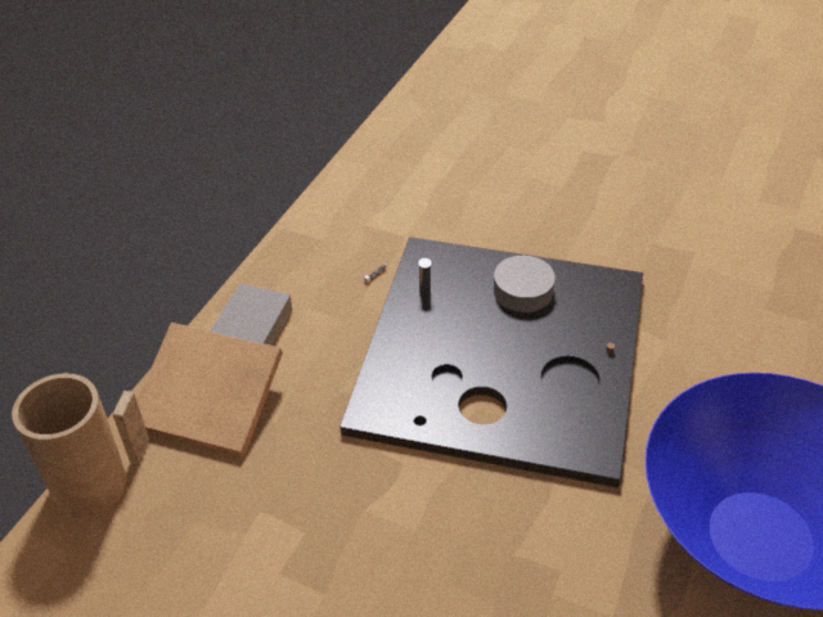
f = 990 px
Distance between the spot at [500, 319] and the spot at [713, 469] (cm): 20.6
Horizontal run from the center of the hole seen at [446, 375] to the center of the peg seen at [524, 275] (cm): 11.3
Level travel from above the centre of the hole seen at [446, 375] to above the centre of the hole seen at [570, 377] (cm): 9.4
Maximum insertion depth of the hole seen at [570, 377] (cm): 0.6
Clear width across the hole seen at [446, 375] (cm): 2.5
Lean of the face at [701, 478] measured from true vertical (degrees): 43
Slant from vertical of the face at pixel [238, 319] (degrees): 90
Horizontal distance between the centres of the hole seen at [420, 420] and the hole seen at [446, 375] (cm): 4.8
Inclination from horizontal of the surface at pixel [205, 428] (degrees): 18
